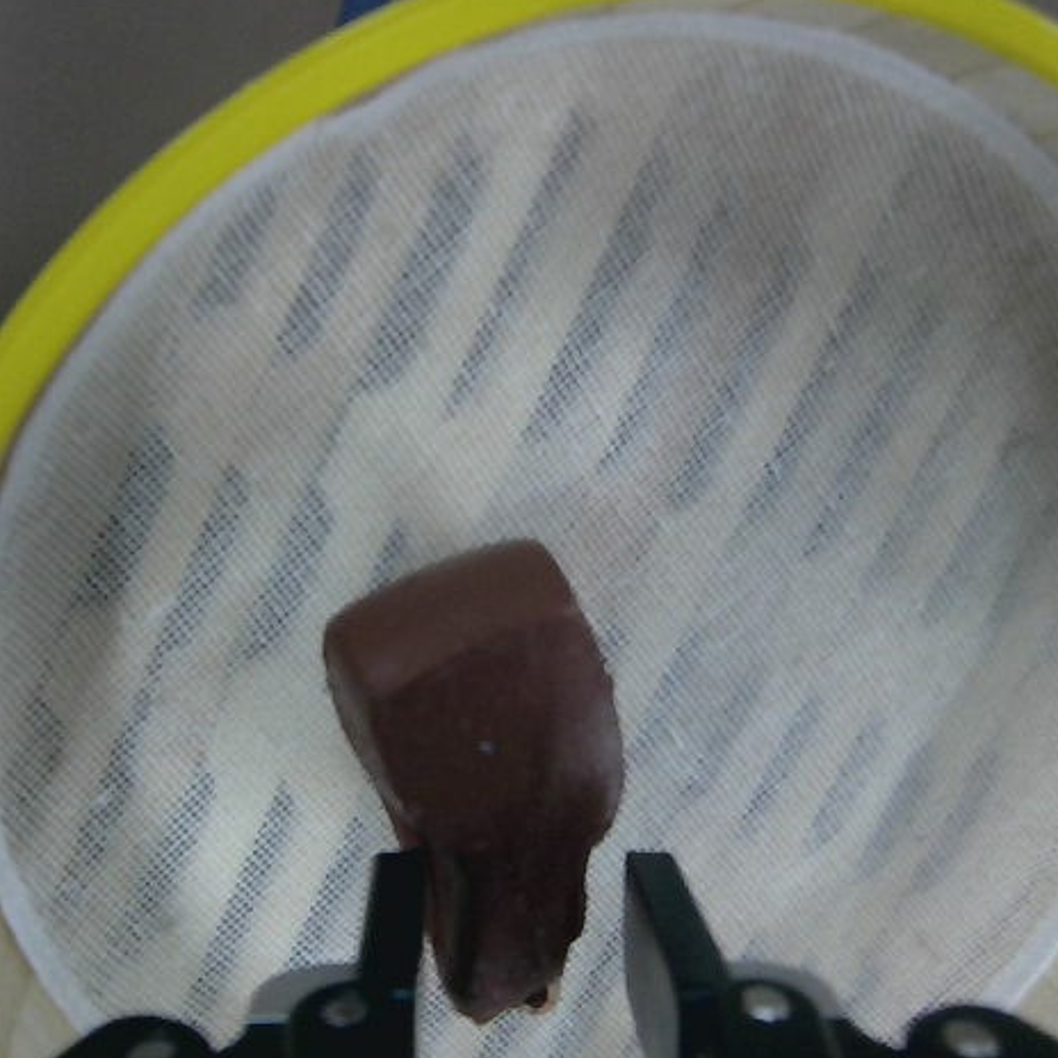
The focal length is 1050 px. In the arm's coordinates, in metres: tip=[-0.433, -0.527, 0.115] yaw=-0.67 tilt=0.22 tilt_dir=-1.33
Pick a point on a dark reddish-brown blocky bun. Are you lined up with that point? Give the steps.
Dark reddish-brown blocky bun: at (484, 730)
Where the gripper would land: (523, 918)
Offset right in the image ≈ -0.010 m
Offset up in the image ≈ 0.039 m
Image right, in the arm's axes = (cos(yaw), sin(yaw)) = (cos(-0.67), sin(-0.67)) = (0.784, -0.621)
Image up, in the arm's axes = (-sin(yaw), cos(yaw)) = (0.621, 0.784)
Move = offset right × image right + offset up × image up = -0.010 × (0.784, -0.621) + 0.039 × (0.621, 0.784) = (0.016, 0.037) m
New position = tip + move = (-0.433, -0.527) + (0.016, 0.037) = (-0.417, -0.490) m
Length of the move = √(0.016² + 0.037²) = 0.040 m
Lined up (within 0.02 m)? 0.040 ≥ 0.02, so no
